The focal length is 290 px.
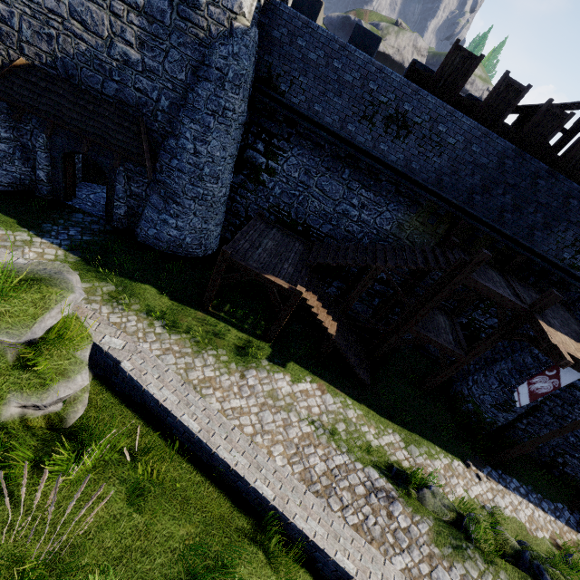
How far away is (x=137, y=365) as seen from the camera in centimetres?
484

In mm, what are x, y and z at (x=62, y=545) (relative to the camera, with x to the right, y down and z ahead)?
(-2465, 2770, 3148)

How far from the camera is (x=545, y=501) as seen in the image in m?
12.6

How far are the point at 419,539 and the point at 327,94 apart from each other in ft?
49.4

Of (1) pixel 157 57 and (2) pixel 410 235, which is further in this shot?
(2) pixel 410 235

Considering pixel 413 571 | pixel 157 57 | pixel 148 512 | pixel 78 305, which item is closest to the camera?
pixel 148 512

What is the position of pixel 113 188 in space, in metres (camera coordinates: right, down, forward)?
(-7.98, -4.57, 13.12)

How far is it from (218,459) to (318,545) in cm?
186

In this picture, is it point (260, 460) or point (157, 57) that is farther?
point (157, 57)

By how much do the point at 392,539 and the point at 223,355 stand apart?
302 inches

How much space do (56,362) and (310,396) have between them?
875 centimetres

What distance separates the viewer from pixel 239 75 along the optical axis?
10.1 m

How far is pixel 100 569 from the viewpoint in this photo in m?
3.10

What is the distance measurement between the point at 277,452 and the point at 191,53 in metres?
13.5

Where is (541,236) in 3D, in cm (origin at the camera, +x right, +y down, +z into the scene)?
(1043, -224, 1203)

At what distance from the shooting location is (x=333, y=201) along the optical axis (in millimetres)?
13758

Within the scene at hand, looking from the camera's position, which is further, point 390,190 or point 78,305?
point 390,190

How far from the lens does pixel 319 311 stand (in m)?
11.3

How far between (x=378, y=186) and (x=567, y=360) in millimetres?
9022

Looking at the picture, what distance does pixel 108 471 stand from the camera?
12.5 feet

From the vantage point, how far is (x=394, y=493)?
927 cm

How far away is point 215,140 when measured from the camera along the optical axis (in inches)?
437

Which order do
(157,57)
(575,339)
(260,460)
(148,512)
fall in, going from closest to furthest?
(148,512), (260,460), (157,57), (575,339)
